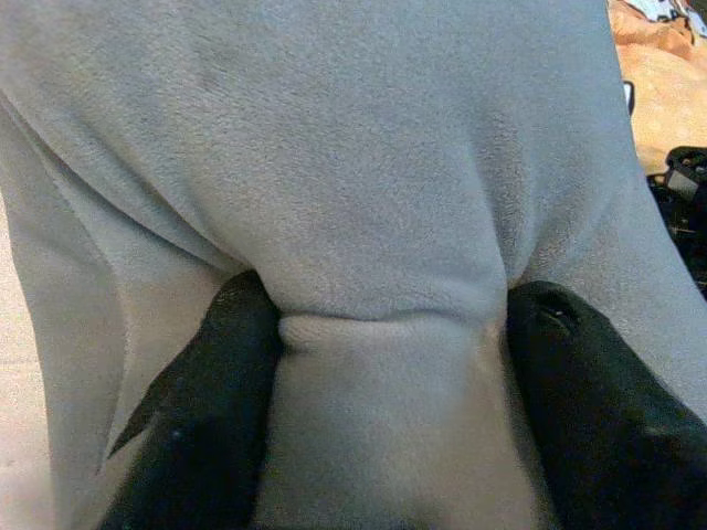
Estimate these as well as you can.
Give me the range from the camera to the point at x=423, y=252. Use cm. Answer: 7.4 centimeters.
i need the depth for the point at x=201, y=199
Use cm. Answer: 7.3 centimeters.
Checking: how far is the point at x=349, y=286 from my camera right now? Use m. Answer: 0.072 meters.
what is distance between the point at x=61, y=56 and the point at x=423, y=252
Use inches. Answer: 2.4 inches.
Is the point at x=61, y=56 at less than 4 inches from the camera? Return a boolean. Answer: True
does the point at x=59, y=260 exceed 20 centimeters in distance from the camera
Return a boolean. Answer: False
